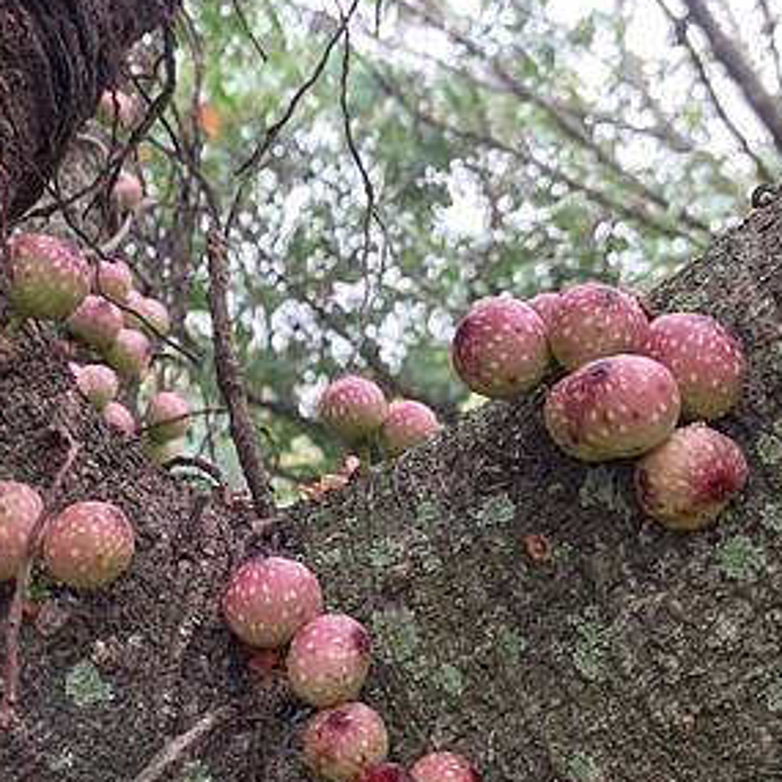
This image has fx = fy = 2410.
Give me the width of the bare twig @ column 234, row 377, please. Measure in millimeters.
Answer: 7 millimeters.
what depth is the bare twig @ column 234, row 377 at
1. 379 millimeters
2. 811 millimeters
3. 177 millimeters
4. 1735 millimeters
Answer: 2.
Give the depth of the ripe red fig @ column 613, row 410 relative to the camera.
1. 675 millimeters
2. 357 millimeters
3. 1277 millimeters
4. 188 millimeters
Answer: 1.
how long is the thing, the bare twig @ column 234, row 377
1. 167 millimeters
2. 31 millimeters
3. 96 millimeters
4. 55 millimeters
Answer: 3.
